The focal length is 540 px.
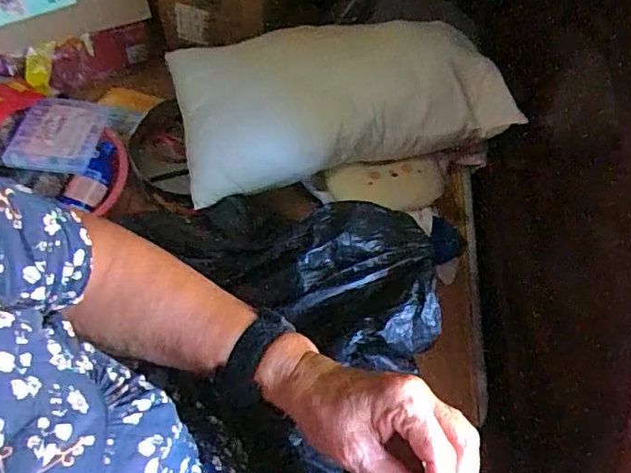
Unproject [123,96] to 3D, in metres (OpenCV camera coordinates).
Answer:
(-0.418, -0.312, 1.246)

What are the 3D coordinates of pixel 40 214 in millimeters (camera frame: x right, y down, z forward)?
(-143, -12, 304)

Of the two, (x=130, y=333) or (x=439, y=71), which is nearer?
(x=130, y=333)

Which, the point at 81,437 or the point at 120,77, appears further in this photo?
the point at 120,77

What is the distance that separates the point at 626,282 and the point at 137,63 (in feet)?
3.702

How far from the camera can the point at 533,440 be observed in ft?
3.400

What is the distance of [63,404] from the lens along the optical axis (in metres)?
0.285

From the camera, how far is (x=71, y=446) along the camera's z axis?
10.81 inches

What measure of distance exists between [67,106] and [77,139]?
0.213 feet

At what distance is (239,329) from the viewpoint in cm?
39.1

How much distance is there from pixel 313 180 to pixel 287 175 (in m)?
0.129

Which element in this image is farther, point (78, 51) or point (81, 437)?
point (78, 51)

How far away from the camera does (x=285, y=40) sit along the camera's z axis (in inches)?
42.90

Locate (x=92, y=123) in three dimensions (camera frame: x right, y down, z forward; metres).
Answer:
(-0.407, -0.212, 1.057)

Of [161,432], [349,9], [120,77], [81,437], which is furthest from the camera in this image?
[349,9]

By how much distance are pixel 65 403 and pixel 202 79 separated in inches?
35.17

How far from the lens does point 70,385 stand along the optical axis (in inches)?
11.72

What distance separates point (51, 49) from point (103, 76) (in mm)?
107

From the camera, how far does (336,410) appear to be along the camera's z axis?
34.7cm

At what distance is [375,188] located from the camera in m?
1.057

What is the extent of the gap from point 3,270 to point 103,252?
11.4 centimetres

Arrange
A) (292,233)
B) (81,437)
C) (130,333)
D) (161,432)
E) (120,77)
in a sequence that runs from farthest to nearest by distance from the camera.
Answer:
(120,77), (292,233), (130,333), (161,432), (81,437)

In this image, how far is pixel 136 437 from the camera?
0.307m
